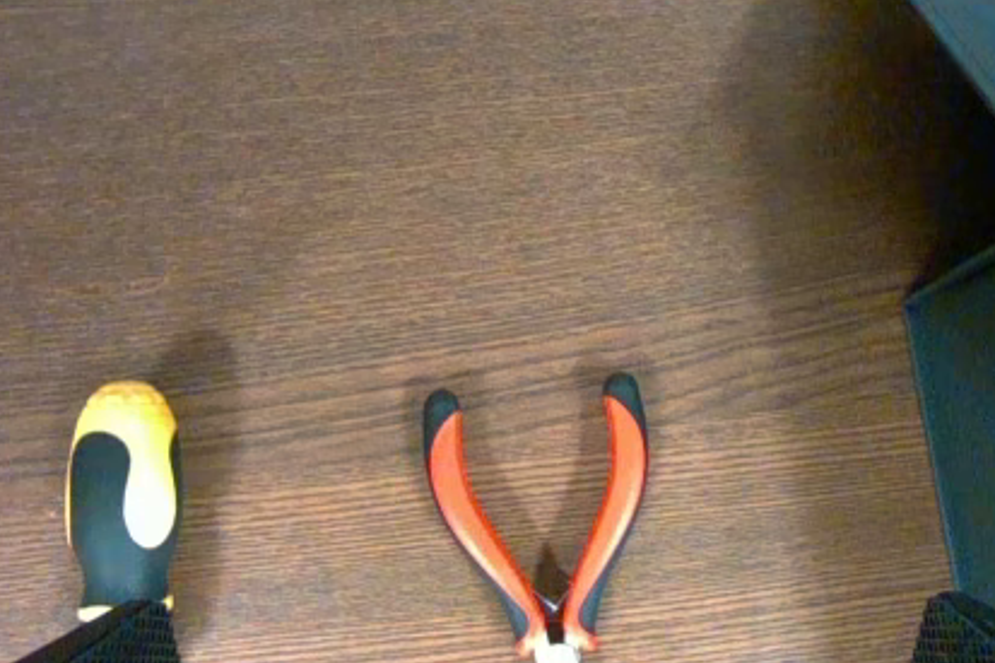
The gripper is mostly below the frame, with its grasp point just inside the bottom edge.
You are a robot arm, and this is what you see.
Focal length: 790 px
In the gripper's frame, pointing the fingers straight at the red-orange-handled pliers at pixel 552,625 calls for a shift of 1mm right and 99mm down.
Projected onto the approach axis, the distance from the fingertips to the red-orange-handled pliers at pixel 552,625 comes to 103mm.
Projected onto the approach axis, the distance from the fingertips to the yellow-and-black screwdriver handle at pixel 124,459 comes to 110mm.
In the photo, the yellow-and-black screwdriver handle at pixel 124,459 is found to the left of the gripper.
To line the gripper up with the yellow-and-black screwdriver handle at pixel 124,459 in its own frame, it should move 117mm left and 46mm down.
